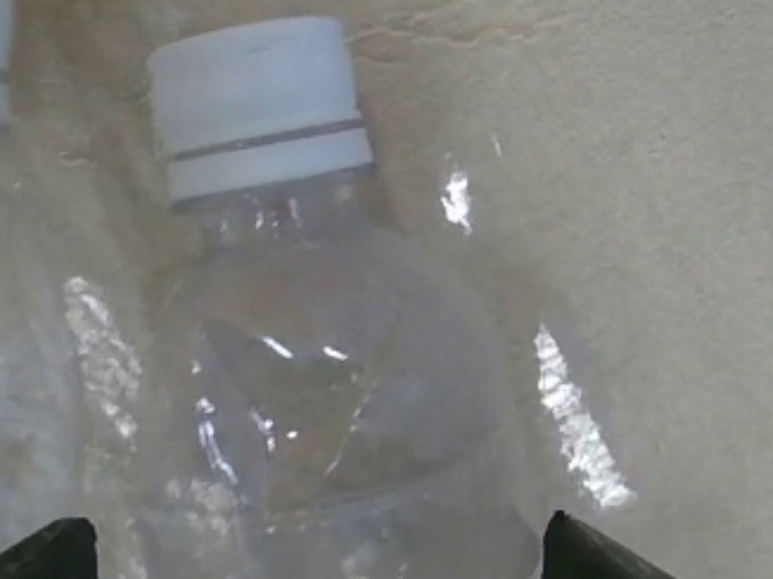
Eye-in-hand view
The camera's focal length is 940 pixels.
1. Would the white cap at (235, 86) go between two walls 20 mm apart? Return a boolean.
false
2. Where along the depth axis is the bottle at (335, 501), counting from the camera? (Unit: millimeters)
162
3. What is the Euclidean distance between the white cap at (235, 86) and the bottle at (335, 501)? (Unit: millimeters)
72
